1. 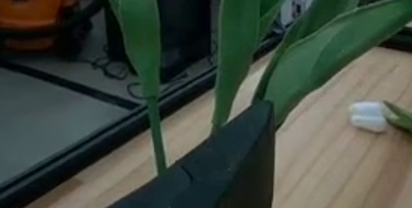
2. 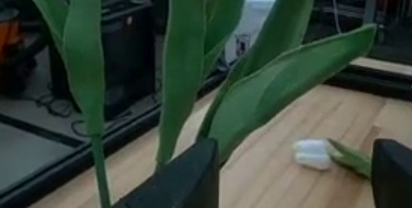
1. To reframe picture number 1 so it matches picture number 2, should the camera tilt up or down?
up
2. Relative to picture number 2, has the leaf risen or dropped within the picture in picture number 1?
risen
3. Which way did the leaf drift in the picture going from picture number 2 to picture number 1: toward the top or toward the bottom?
toward the top
